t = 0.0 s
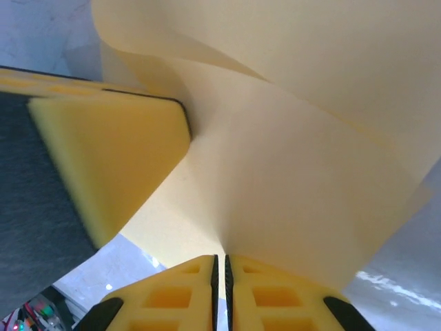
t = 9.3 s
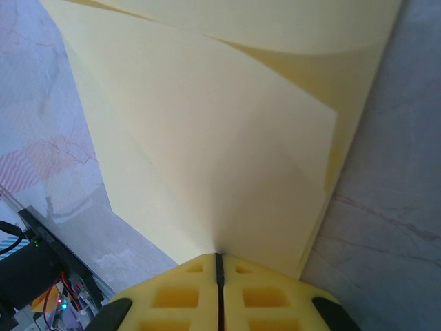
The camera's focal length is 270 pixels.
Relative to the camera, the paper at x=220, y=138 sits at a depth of 6.6 cm.
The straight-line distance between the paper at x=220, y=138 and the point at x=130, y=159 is 4.9 cm.
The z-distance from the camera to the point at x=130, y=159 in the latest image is 10.2 cm.
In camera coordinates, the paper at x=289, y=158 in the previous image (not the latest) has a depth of 7.3 cm.
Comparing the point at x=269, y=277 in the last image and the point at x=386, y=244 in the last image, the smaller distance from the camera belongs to the point at x=386, y=244 in the last image.
